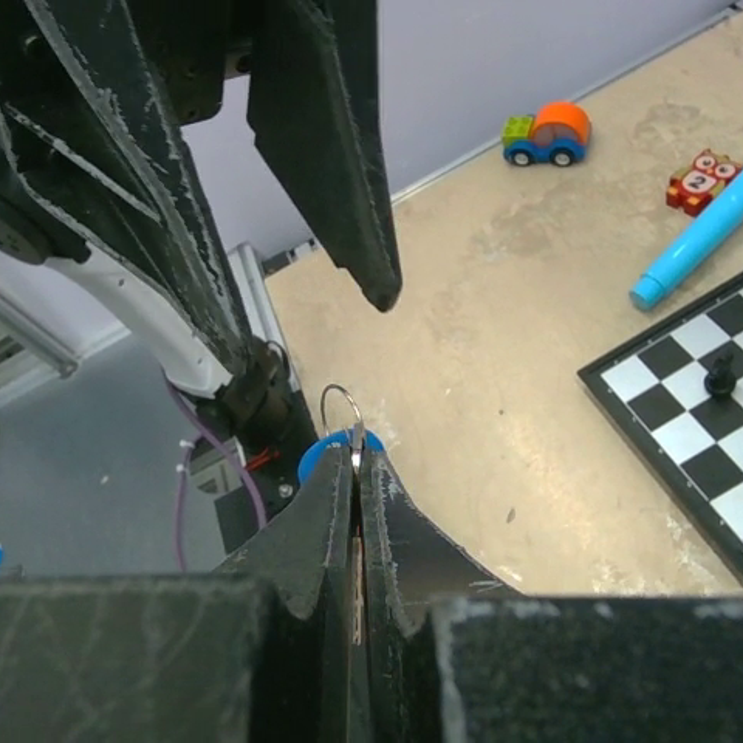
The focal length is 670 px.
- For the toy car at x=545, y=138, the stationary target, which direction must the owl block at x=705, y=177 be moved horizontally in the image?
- Left.
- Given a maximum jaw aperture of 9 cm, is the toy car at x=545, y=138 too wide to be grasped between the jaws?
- No.
